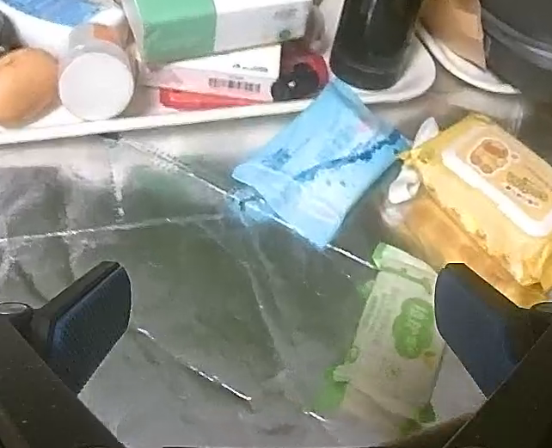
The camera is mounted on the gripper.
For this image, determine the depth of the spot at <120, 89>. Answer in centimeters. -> 42.7 centimeters, roughly.
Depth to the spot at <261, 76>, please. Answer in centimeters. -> Close to 47.1 centimeters.
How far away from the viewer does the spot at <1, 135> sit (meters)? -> I'd estimate 0.415 meters.
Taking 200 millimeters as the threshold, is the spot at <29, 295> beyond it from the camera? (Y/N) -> Y
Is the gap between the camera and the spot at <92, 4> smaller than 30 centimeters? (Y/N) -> N
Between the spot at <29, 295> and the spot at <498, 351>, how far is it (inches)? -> About 12.4 inches apart.
